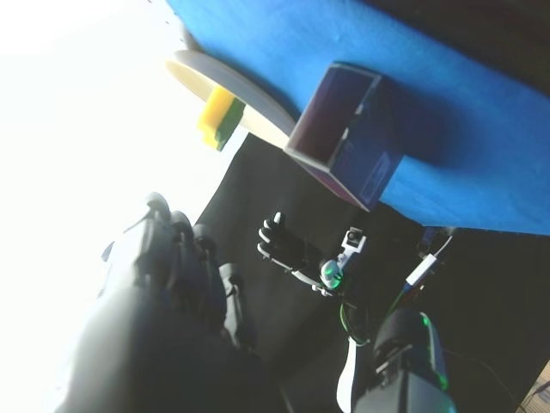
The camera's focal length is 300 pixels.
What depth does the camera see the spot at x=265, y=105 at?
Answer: That's 20.9 cm.
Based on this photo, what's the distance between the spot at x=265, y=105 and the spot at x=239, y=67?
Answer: About 3.7 cm, straight-line.
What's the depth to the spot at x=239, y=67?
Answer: Close to 21.4 cm.
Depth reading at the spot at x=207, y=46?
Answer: Its depth is about 20.9 cm.
